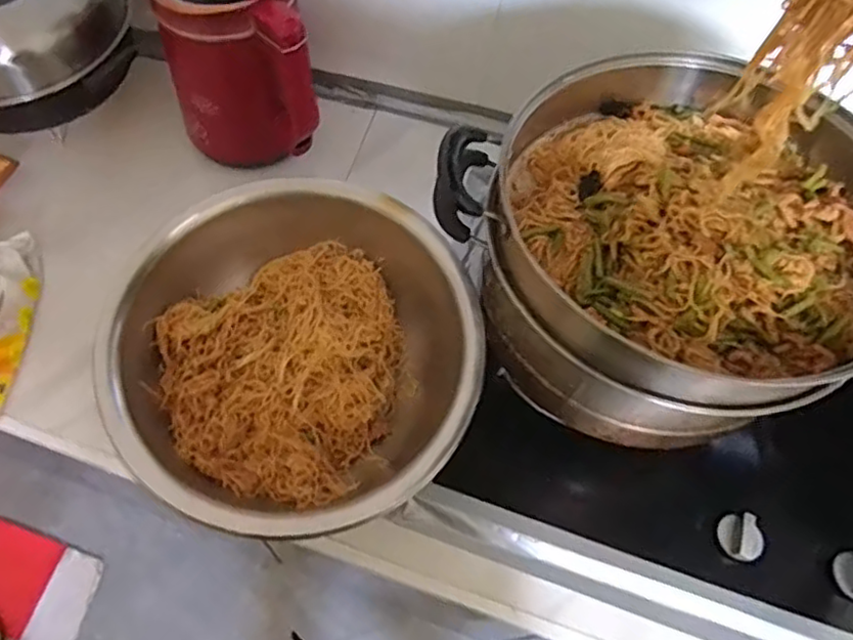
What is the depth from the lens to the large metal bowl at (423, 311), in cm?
68.8
